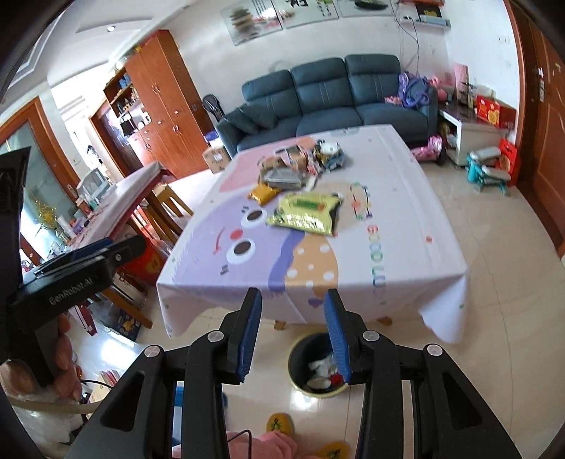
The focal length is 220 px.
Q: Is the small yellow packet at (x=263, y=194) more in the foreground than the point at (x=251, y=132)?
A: Yes
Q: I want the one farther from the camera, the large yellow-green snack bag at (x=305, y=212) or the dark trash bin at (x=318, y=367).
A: The dark trash bin
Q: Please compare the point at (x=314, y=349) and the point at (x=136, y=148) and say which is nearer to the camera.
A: The point at (x=314, y=349)
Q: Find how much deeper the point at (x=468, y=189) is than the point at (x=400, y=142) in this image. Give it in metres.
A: 0.701 m
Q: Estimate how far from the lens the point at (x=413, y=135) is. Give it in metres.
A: 1.672 m
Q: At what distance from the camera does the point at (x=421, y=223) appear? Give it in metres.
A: 0.424 m
